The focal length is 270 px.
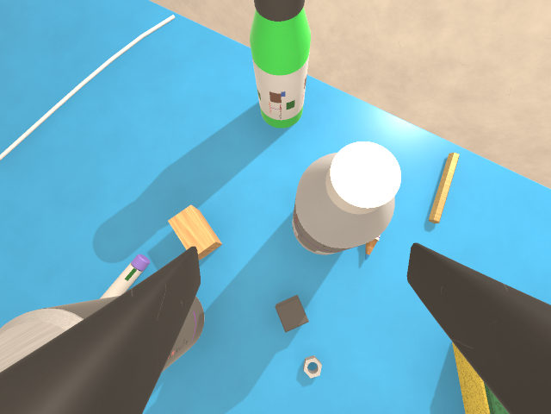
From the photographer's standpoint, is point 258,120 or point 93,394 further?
point 258,120

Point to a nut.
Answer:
[314, 372]

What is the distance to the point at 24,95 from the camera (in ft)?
0.925

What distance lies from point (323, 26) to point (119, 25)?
0.437 meters

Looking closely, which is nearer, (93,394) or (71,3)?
(93,394)

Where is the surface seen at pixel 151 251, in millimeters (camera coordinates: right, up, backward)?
(-111, -40, -241)

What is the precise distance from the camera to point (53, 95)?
0.281 metres

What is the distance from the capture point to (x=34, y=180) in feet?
0.853

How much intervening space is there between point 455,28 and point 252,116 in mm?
427

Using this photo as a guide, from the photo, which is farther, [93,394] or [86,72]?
[86,72]

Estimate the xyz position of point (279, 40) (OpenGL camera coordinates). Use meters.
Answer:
(0.002, 0.103, -0.167)

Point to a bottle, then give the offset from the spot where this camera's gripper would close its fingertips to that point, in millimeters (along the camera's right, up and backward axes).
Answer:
(349, 190), offset (20, 30, -4)

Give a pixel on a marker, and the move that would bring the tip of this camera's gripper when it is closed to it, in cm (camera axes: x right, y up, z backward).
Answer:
(127, 277), offset (-13.5, -3.6, -11.5)

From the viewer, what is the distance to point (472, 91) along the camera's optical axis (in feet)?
1.751

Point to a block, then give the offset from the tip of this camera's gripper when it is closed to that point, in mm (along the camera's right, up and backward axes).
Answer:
[195, 231], offset (-77, 3, -110)

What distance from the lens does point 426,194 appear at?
0.243 m

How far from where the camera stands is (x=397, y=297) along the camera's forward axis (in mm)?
225

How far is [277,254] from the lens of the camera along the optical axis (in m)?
0.236

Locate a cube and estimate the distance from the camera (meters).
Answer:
[291,313], 0.206 meters

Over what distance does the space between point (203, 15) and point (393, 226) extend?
811mm

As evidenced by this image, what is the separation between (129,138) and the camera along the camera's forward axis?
0.266 meters

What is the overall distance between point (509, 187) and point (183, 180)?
0.298 m
